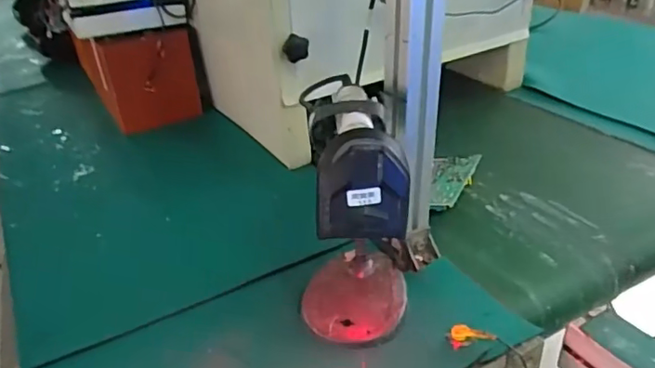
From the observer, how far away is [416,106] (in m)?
0.548

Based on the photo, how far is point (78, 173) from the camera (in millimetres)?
852

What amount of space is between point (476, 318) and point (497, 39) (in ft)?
1.900

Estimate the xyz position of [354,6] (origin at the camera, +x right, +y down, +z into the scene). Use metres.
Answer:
(0.035, -0.238, 0.761)

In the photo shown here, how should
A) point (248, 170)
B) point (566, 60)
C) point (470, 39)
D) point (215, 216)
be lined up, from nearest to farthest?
point (215, 216) → point (248, 170) → point (470, 39) → point (566, 60)

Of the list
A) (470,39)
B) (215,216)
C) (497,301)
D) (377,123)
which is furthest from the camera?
(470,39)

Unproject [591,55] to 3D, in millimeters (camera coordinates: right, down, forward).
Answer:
(516, -249, 1126)

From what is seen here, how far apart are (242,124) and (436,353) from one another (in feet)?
1.949

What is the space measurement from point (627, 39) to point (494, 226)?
779 millimetres

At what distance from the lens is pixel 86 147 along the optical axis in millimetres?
953

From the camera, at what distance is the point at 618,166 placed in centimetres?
81.4

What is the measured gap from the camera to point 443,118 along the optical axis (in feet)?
3.294

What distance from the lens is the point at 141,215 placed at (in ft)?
2.384

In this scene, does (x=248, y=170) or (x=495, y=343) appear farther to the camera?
(x=248, y=170)

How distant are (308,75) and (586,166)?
1.432 ft

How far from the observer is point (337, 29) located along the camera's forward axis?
765mm

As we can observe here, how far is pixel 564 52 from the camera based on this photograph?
115.3 cm

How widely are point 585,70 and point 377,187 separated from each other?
0.806 metres

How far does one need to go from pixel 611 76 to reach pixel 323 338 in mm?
803

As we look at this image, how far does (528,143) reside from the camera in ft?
3.013

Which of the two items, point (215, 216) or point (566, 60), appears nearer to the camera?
point (215, 216)

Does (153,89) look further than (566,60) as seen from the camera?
No

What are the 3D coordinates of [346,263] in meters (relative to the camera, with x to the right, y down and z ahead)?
(0.020, 0.089, 0.601)
